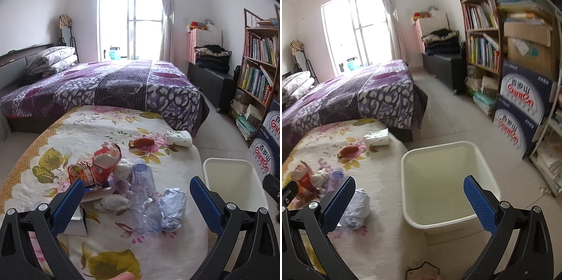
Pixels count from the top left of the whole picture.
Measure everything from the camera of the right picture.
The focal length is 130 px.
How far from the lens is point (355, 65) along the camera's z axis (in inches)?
84.61

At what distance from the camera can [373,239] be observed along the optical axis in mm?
199

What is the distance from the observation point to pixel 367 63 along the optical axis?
7.064 feet

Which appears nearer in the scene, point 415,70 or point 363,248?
point 363,248

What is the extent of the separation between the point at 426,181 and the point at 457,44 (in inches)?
72.51

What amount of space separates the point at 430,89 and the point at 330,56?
7.124 feet

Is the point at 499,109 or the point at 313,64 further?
the point at 313,64

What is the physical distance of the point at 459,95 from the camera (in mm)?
1281

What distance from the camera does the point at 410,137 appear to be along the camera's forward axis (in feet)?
2.616

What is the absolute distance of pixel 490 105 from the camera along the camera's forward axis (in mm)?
828

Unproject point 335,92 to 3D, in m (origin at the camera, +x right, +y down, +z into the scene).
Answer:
(-0.568, -0.322, 0.701)

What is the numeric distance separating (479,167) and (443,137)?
1.559ft

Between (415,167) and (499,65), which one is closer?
(415,167)

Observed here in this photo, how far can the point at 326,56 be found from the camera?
5.659ft

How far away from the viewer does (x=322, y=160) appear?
1.236 ft

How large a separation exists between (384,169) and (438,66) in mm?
1510

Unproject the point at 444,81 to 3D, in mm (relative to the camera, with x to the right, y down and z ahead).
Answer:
(266, -669, 1411)
